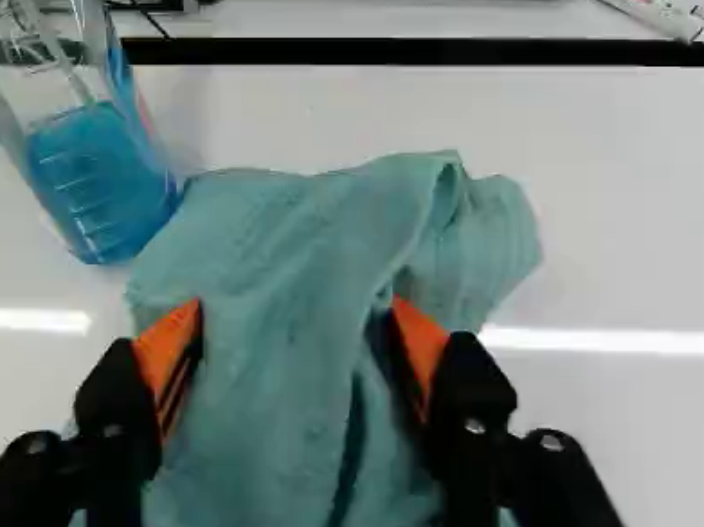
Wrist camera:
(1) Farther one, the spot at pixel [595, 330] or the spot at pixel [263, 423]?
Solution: spot at pixel [595, 330]
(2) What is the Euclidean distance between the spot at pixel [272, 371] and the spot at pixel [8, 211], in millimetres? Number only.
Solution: 190
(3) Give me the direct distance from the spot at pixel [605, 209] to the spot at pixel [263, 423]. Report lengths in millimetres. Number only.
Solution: 233
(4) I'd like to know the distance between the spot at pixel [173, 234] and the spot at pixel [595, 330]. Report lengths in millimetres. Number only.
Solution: 214
